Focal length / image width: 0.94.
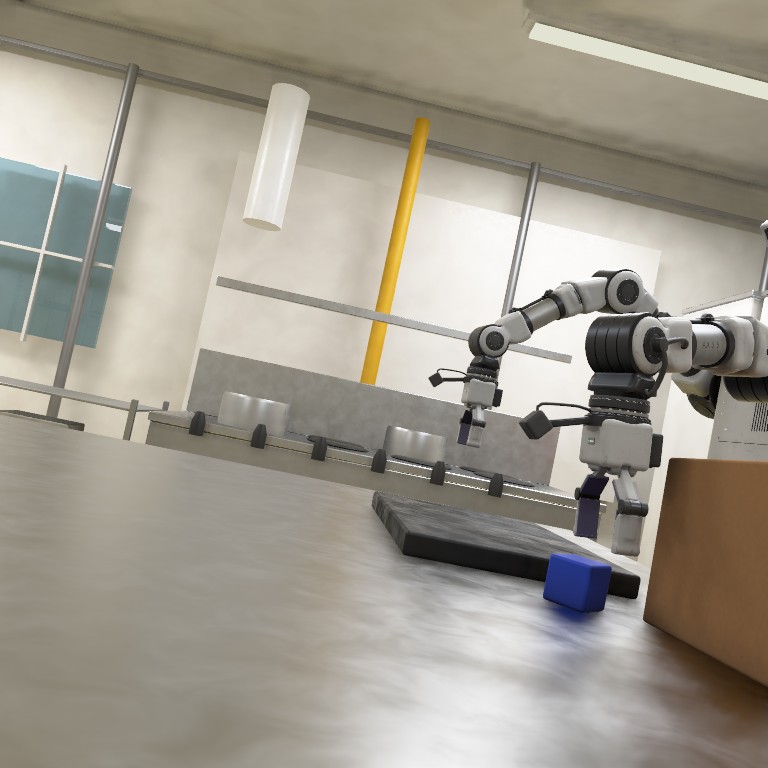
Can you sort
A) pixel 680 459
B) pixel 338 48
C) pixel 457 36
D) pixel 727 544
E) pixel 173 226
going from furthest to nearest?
pixel 173 226 > pixel 338 48 > pixel 457 36 > pixel 680 459 > pixel 727 544

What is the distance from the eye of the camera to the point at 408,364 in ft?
16.083

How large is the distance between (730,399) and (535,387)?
3483mm

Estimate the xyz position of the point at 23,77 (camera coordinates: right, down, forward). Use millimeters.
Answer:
(-2438, -2073, 4886)

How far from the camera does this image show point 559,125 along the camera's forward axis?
5057 millimetres

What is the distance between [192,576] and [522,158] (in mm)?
5068

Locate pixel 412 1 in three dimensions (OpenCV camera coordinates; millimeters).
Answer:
(156, -2095, 3957)

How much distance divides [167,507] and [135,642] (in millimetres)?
460

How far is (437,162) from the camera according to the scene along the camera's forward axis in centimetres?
512.3

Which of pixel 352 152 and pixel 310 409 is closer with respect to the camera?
pixel 310 409

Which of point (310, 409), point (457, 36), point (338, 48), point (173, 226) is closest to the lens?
point (310, 409)

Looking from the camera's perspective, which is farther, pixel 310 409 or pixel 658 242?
pixel 658 242

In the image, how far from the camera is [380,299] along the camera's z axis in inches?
182.36

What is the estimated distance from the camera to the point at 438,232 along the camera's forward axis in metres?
4.953

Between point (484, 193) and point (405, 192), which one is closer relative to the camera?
point (405, 192)

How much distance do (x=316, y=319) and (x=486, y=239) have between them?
4.252ft

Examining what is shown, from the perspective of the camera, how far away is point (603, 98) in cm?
456.3

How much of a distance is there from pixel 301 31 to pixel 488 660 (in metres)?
4.710

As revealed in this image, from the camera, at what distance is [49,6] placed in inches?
192.37

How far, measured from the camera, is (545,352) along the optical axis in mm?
4025

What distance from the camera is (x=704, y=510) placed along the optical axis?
69.4 centimetres

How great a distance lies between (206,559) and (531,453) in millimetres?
3465

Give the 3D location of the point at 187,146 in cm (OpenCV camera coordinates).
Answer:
(-135.2, -163.4, 496.9)
